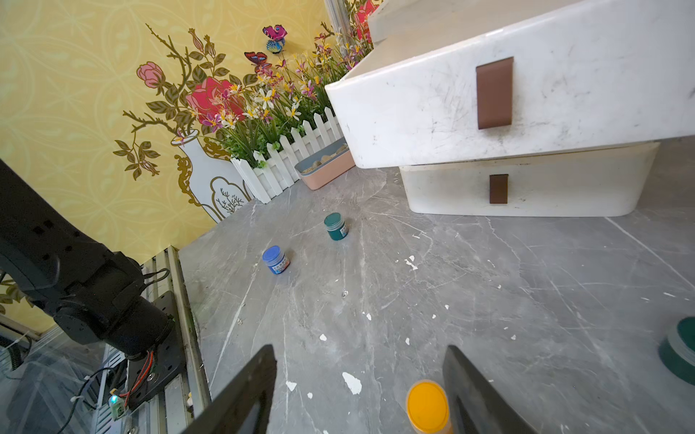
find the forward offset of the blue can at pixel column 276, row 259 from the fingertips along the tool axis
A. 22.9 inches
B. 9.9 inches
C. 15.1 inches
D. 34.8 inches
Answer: B. 9.9 inches
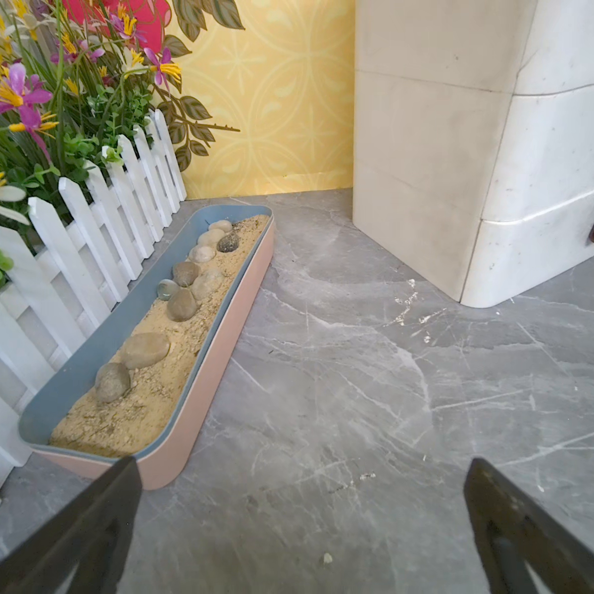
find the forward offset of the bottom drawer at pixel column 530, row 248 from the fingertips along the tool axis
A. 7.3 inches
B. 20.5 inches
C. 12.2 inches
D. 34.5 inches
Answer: A. 7.3 inches
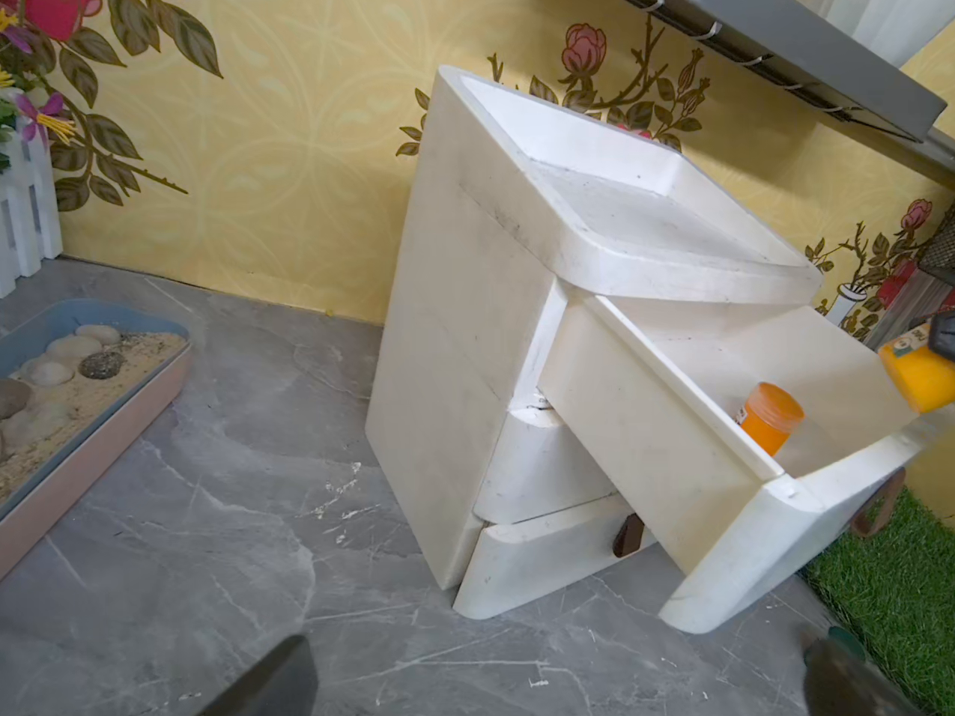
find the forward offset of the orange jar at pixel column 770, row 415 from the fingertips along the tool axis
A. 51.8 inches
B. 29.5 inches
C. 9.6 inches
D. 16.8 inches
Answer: C. 9.6 inches
